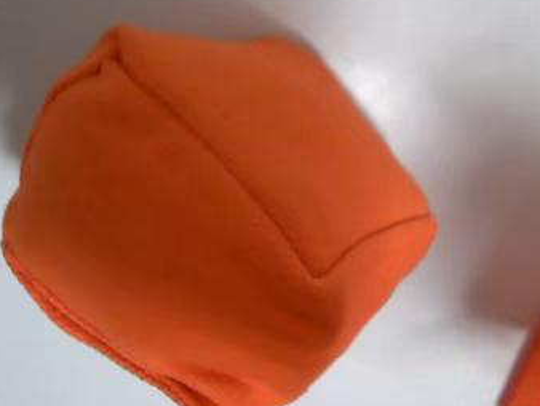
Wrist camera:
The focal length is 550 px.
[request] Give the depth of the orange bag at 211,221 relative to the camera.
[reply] 86 mm.
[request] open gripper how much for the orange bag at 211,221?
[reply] 70 mm.
